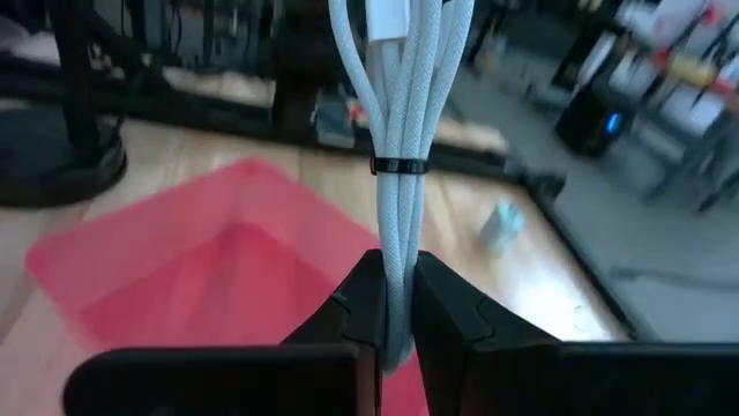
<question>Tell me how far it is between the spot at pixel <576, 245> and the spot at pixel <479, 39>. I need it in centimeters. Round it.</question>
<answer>419 centimeters.</answer>
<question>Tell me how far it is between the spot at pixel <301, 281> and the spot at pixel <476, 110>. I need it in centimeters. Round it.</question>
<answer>316 centimeters.</answer>
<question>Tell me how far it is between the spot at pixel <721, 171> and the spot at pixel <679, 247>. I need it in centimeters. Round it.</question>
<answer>90 centimeters.</answer>
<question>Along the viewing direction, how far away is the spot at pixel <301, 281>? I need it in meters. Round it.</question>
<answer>0.33 meters.</answer>
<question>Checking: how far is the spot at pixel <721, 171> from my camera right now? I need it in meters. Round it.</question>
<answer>2.74 meters.</answer>
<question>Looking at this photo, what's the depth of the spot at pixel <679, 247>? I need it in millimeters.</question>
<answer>2352 millimeters.</answer>
